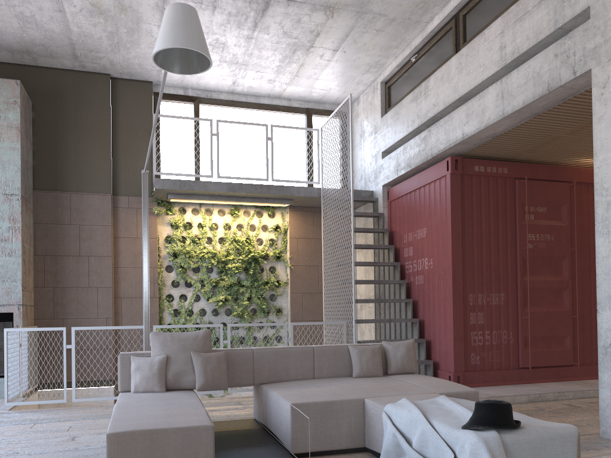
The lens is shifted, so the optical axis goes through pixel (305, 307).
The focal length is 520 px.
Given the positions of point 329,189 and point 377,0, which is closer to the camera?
point 377,0

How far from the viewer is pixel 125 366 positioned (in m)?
4.76

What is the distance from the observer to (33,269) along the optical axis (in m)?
8.17

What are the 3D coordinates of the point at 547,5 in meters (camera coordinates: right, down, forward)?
(2.37, -2.96, 5.12)

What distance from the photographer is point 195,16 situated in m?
3.86

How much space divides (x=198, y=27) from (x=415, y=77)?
486 centimetres

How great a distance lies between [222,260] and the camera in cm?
925

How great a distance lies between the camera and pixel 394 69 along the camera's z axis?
833cm

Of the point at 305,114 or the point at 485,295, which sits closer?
the point at 485,295

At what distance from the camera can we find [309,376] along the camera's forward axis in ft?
17.3

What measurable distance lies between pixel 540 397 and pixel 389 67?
560cm

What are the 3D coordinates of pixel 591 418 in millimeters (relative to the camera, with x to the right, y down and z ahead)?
(2954, 1142, 5402)

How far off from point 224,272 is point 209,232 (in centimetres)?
74

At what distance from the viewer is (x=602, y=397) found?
179 inches

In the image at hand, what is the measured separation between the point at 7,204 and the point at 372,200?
5.56m

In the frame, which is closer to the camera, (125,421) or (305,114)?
(125,421)

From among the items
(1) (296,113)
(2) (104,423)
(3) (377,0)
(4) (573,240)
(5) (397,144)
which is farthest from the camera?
(1) (296,113)

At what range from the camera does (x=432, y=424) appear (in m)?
3.17

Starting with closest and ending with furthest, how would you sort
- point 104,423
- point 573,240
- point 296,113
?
1. point 104,423
2. point 573,240
3. point 296,113

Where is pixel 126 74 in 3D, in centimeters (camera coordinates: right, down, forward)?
(-296, -385, 864)

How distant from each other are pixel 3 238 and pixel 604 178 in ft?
24.3

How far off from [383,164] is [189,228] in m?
3.50

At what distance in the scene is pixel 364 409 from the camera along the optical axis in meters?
4.19
